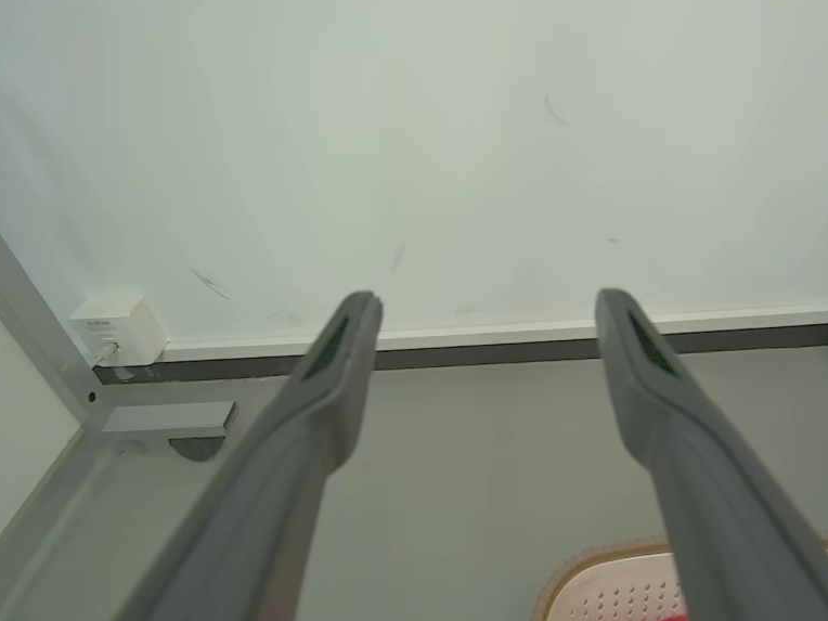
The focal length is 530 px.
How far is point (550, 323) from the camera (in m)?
0.752
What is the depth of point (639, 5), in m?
0.526
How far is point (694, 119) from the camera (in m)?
0.587
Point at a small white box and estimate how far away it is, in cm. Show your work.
Location: (118, 325)
Opposite edges: (104, 300), (138, 366)
Size in the image = sqrt((138 - 104)^2 + (366 - 300)^2) = 74 px
Physical size: about 10.3 cm
Depth = focal length * physical size / size in the image = 530 * 10.3 / 74 = 73.8 cm
